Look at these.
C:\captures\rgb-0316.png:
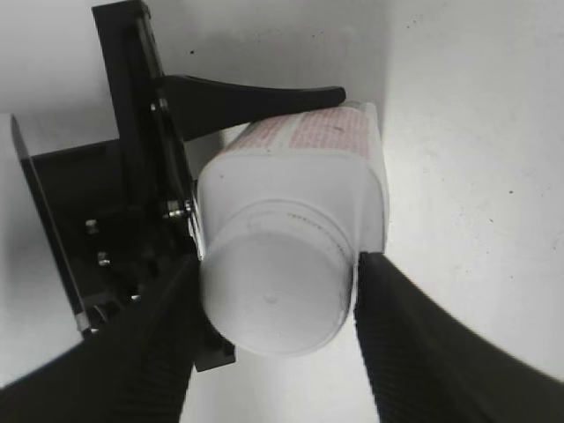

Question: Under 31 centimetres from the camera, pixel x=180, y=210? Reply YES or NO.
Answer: YES.

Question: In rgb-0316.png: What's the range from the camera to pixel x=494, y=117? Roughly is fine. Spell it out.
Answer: Nineteen centimetres.

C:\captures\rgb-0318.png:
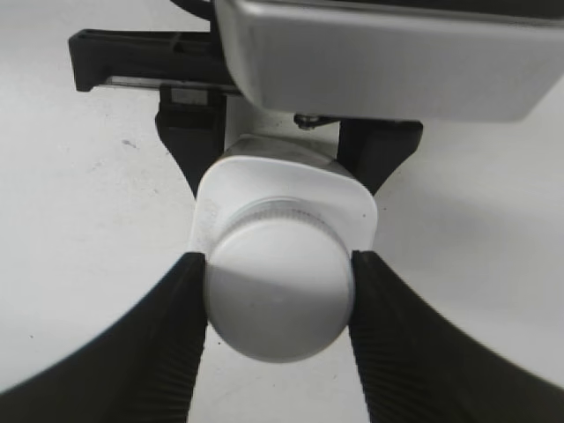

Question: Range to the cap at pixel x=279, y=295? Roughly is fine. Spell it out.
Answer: Eleven centimetres.

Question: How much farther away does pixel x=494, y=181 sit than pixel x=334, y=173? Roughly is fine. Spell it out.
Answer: Ten centimetres.

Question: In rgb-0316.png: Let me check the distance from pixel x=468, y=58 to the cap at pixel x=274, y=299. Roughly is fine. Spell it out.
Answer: Fourteen centimetres.

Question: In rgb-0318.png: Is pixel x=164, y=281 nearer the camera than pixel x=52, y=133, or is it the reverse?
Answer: Pixel x=164, y=281.

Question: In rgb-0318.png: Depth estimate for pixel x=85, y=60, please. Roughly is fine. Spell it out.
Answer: Sixteen centimetres.

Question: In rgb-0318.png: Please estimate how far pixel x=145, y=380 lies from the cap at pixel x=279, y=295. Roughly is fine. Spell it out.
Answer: Four centimetres.

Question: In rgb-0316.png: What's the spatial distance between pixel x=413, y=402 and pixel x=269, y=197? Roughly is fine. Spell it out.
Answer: Six centimetres.

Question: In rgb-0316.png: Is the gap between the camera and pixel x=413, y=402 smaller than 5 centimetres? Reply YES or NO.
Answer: NO.

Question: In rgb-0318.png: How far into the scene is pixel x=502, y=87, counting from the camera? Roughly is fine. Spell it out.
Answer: Nine centimetres.

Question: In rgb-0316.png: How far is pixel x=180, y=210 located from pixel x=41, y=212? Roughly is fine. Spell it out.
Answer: Six centimetres.

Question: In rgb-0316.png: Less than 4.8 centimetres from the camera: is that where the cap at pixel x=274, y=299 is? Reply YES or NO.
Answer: NO.

